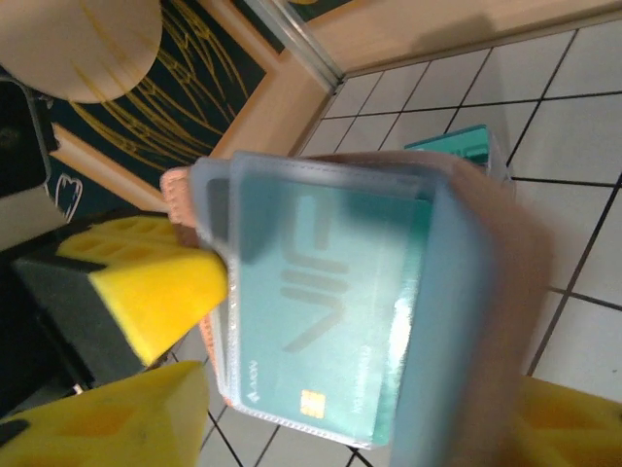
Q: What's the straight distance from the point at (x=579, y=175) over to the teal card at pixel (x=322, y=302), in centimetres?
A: 33 centimetres
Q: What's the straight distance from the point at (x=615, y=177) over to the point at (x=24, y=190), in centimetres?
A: 40 centimetres
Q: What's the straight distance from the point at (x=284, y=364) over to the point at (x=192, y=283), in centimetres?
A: 4 centimetres
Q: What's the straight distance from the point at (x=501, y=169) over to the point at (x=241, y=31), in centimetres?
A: 57 centimetres
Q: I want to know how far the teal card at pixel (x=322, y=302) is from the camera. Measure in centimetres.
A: 11 centimetres
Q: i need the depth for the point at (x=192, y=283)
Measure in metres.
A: 0.12 metres
